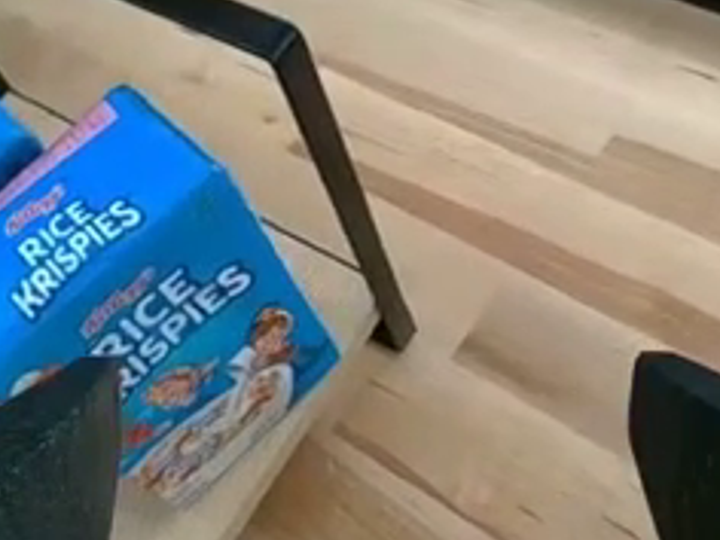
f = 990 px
Q: By what amount is the surface at 175,523 deeper than the surface at 181,19?
A: About 87 mm.
Q: By what amount is the surface at 254,114 deeper than the surface at 224,4?
A: About 214 mm.
Q: By what amount is the surface at 550,498 deeper than the surface at 111,318?
A: About 111 mm.
Q: If I'm looking through this camera, how far away is the surface at 257,388?
A: Around 299 mm.
Q: Can you estimate how far the surface at 181,19 is from the surface at 224,4?
A: It's about 11 mm.
Q: Kindly provide the distance between the surface at 254,114 and the surface at 550,498.
A: Somewhere around 208 mm.
Q: Estimate the true distance between the surface at 175,523 and the surface at 257,388.
A: They're about 56 mm apart.
